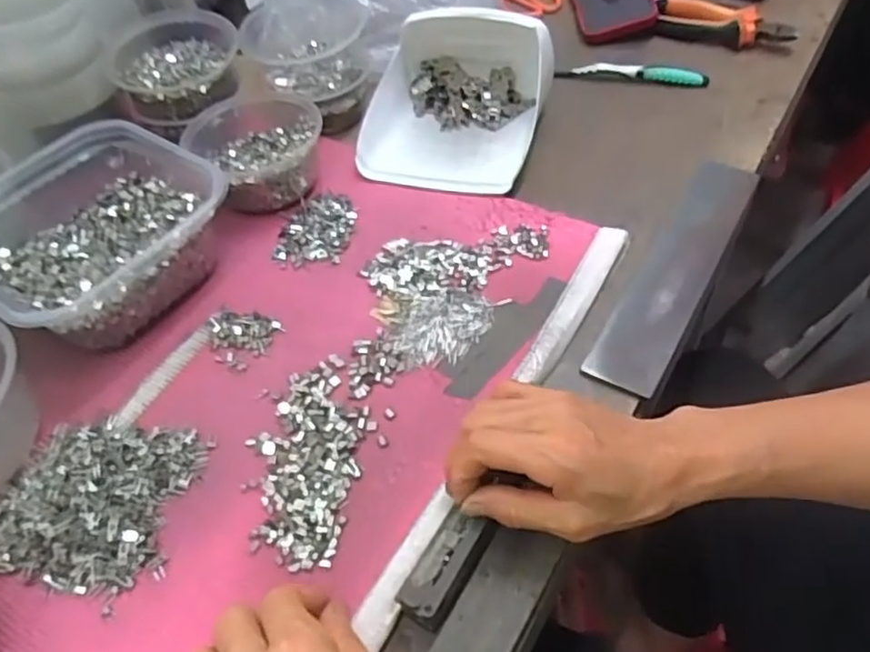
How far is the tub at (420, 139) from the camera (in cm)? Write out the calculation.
Opposite edges: (370, 100), (547, 100)
True size ≈ 15.9 cm
Size in the image = 547 − 370 = 177 px
Focal length ≈ 670 px
Distance from the camera = focal length × true size / size in the image = 670 × 15.9 / 177 = 60.2 cm
